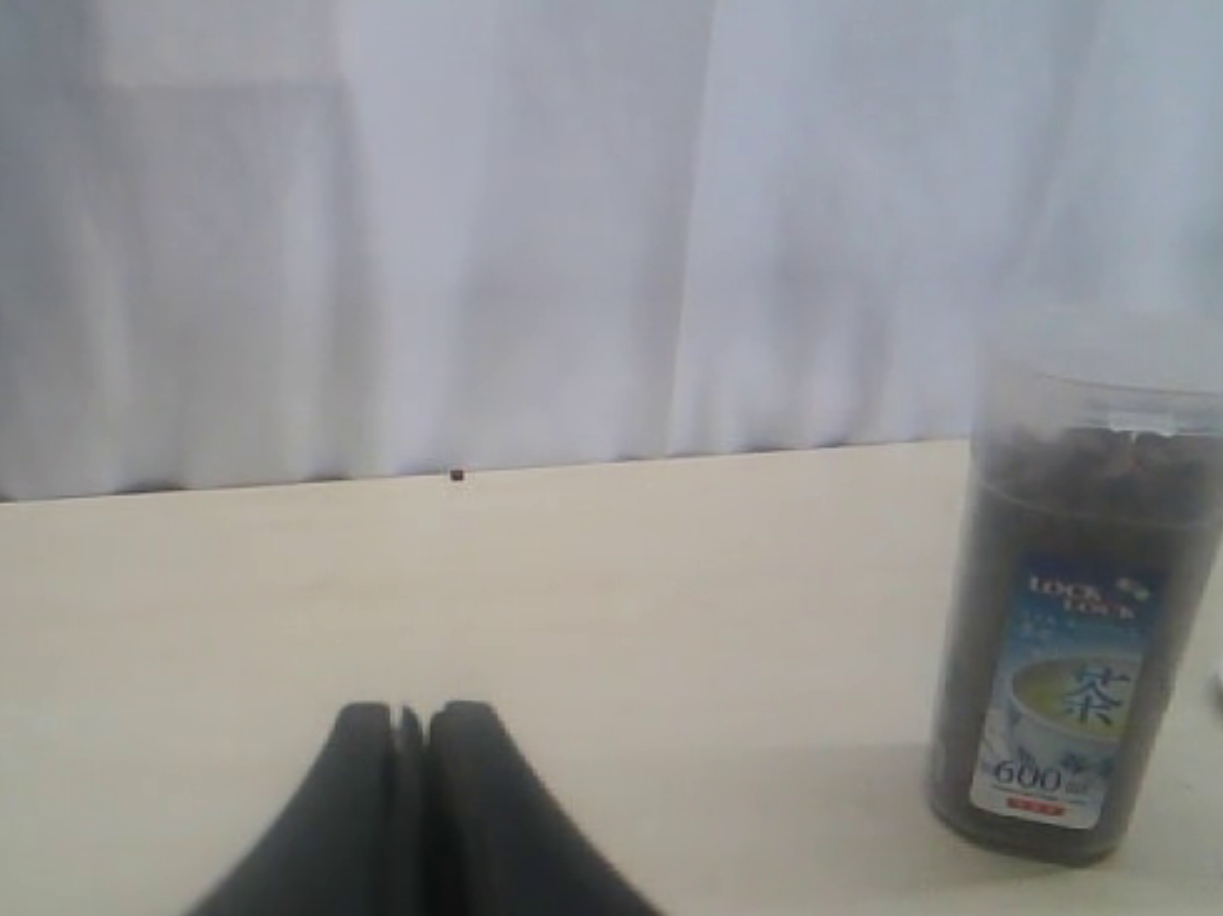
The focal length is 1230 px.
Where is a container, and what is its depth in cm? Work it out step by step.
Location: (1076, 604)
Edge pixels: (1049, 862), (1125, 317)
Size in pixels = √((1125 − 1049)² + (862 − 317)²) = 550 px
Actual size ≈ 17.6 cm
Distance = focal length × actual size / size in pixels = 1230 × 17.6 / 550 = 39.4 cm
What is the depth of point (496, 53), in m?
0.60
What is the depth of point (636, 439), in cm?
70.0
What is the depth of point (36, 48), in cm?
57.1
